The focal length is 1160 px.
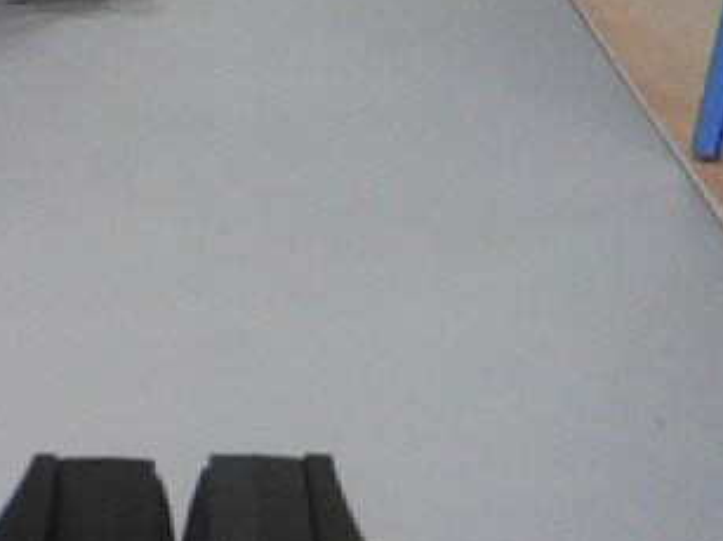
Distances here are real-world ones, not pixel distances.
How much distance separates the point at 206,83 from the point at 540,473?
1.057m

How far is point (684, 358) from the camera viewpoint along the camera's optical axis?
1527 millimetres

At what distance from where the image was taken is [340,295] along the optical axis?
160.0 cm

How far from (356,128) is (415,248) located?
35.6cm

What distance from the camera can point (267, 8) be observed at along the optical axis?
2.376 metres

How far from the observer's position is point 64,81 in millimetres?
2089

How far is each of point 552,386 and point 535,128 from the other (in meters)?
0.646

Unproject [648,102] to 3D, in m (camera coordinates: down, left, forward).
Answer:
(-0.284, -0.475, 2.051)

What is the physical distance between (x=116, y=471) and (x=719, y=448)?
1298 mm

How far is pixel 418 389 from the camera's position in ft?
4.768

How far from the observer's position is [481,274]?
165.6 centimetres

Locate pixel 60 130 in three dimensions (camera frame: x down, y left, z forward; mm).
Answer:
(-241, 514, 1947)

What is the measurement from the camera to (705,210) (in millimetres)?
1804

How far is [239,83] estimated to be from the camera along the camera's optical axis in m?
2.105

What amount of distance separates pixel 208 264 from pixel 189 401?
289 millimetres

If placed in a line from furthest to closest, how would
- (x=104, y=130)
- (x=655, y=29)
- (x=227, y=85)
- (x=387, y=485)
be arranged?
(x=655, y=29) → (x=227, y=85) → (x=104, y=130) → (x=387, y=485)

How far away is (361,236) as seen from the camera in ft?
5.629

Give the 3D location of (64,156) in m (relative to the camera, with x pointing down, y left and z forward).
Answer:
(-0.189, 0.487, 1.873)

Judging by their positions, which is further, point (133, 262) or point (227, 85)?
point (227, 85)

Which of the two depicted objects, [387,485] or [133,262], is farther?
[133,262]

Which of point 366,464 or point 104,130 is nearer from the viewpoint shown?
point 366,464

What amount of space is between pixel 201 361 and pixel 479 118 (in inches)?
30.35

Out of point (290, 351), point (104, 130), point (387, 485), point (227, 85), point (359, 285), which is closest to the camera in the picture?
point (387, 485)
